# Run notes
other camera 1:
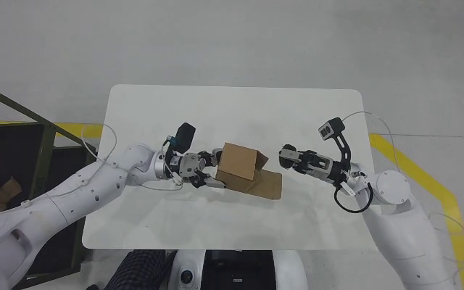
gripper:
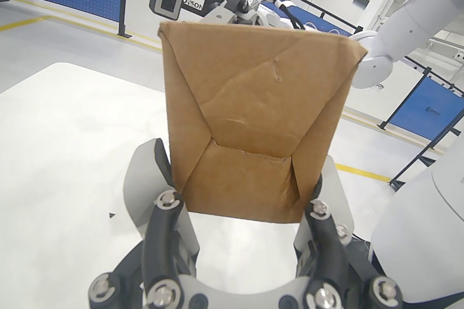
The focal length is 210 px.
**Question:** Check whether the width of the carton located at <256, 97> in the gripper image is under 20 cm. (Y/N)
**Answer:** Y

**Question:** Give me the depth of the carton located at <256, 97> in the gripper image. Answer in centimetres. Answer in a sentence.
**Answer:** The z-distance from the camera to the carton located at <256, 97> in the gripper image is 8.6 cm.

